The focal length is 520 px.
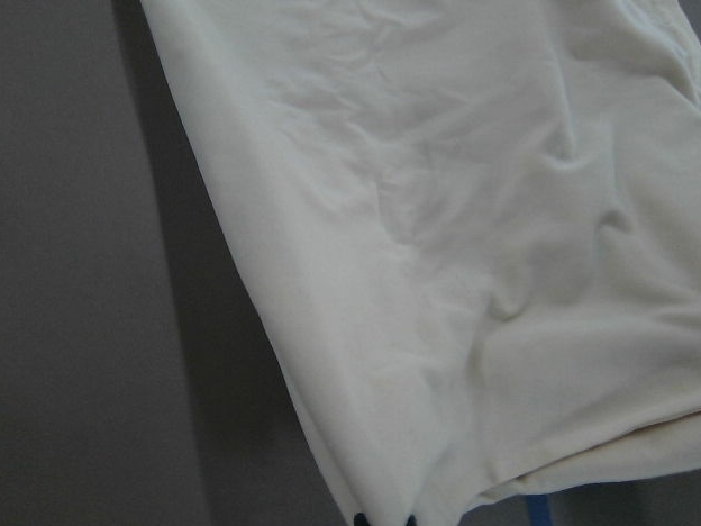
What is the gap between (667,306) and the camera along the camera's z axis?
22.7cm

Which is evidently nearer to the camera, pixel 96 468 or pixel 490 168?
pixel 96 468

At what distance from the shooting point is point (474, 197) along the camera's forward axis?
228 mm

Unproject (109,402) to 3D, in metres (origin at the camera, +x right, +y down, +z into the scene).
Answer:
(-0.085, 0.049, 0.184)

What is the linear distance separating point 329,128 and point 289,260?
0.066 metres

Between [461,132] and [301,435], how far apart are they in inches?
5.77

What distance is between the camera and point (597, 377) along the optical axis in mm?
211

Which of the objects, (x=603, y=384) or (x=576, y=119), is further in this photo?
(x=576, y=119)

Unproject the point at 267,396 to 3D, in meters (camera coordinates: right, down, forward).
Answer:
(-0.031, 0.051, 0.198)

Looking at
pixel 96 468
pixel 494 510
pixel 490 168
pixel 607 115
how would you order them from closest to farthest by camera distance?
pixel 96 468 → pixel 494 510 → pixel 490 168 → pixel 607 115

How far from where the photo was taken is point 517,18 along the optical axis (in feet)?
0.842

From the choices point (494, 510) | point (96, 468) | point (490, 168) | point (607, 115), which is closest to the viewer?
point (96, 468)

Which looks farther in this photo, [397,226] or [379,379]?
[397,226]

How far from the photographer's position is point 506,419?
20.2 cm

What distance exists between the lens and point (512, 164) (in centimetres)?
23.4

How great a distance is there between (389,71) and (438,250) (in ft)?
0.273

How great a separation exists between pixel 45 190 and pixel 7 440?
0.088 meters

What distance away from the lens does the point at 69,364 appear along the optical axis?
0.183m

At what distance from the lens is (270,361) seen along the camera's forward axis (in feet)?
0.659

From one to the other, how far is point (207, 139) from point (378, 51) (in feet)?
0.297

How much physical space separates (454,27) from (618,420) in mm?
187

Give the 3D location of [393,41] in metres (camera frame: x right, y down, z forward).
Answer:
(0.020, -0.100, 0.237)

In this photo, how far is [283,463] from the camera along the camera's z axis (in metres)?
0.195
